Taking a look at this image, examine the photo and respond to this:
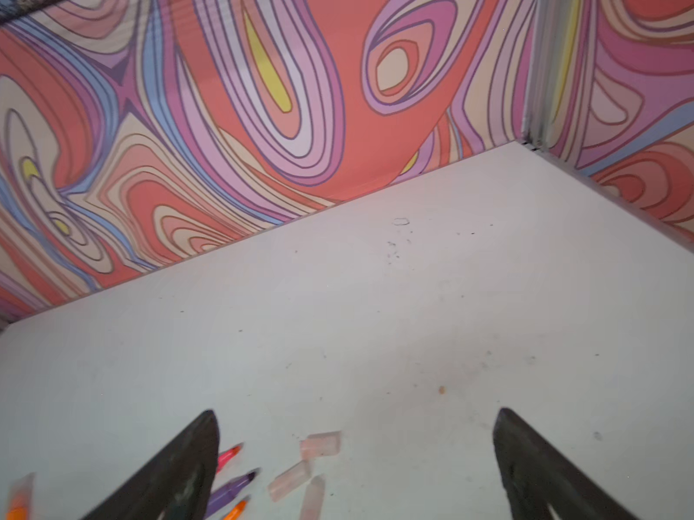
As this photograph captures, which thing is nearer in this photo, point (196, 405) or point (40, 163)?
point (196, 405)

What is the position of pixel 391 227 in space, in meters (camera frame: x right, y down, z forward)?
(0.075, -0.052, 0.494)

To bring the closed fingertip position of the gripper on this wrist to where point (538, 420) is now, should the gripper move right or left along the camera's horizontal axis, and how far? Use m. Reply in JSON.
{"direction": "right", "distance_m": 0.171}

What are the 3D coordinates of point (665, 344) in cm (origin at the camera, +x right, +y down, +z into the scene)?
(30.0, 7.4, 27.0)

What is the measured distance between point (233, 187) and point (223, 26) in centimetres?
24.1

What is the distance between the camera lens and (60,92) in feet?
1.473

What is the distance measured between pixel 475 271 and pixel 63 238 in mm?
752

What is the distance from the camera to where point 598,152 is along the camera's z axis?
473mm

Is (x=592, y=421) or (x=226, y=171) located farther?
(x=226, y=171)

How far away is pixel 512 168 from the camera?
1.670 feet

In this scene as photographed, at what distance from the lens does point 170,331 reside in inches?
18.61

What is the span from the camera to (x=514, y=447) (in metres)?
0.081

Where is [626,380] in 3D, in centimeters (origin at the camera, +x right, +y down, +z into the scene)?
(25.4, 10.2, 26.0)

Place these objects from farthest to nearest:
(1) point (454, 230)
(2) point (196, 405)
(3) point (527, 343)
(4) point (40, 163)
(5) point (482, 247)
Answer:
(4) point (40, 163) > (1) point (454, 230) > (5) point (482, 247) > (2) point (196, 405) > (3) point (527, 343)

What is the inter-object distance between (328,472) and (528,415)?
0.192 meters

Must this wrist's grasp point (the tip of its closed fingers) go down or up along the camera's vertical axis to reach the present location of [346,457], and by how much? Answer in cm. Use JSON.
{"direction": "down", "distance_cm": 12.9}

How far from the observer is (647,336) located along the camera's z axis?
278mm

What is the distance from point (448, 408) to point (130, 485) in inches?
10.95

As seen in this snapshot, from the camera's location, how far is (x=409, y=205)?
519 mm

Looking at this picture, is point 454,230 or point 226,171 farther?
point 226,171

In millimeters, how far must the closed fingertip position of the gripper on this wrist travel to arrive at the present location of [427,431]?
223

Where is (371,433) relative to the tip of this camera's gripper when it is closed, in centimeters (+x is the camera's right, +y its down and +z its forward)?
(2.4, 11.1, 19.6)

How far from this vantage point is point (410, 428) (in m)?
0.283

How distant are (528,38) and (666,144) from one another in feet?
0.878

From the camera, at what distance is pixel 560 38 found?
0.472 m

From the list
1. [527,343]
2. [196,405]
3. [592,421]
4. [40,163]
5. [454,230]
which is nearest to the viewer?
[592,421]

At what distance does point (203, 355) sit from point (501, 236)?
1.484ft
